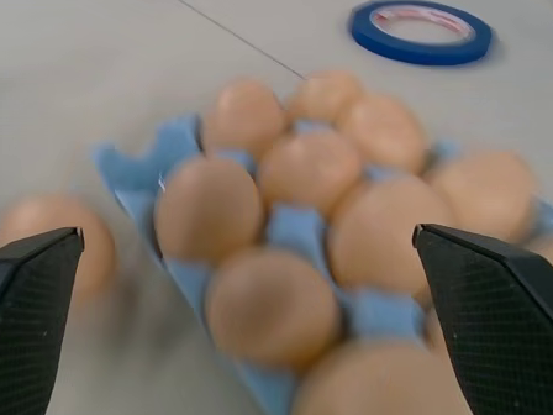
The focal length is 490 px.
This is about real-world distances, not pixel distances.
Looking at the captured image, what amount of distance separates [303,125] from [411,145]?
50 millimetres

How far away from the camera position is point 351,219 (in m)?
0.176

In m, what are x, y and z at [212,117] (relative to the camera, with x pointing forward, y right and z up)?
(0.232, -0.031, 0.043)

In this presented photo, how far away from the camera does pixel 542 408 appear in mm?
68

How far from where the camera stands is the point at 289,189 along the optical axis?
7.63 inches

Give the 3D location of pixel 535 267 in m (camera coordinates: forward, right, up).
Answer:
(0.077, 0.038, -0.009)

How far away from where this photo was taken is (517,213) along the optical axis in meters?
0.197

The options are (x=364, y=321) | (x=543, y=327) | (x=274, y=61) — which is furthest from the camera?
(x=274, y=61)

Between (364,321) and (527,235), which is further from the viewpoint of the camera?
(527,235)

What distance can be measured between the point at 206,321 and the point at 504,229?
120 mm

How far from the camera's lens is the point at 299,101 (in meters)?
0.255

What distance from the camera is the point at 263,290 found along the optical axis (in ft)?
0.481

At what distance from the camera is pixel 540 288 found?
72 millimetres

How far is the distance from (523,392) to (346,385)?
0.059 meters

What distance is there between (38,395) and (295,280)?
0.292 feet

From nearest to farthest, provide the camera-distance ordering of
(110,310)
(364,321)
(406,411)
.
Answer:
(406,411)
(364,321)
(110,310)

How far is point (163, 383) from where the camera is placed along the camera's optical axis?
17.3 centimetres

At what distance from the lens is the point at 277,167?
7.82 inches

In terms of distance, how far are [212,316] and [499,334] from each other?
0.299 ft

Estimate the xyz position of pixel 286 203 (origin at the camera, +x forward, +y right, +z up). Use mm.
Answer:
(194, 4, 2)

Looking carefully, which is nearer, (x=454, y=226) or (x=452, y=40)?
(x=454, y=226)

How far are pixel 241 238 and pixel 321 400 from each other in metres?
0.070

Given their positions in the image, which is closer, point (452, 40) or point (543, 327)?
point (543, 327)
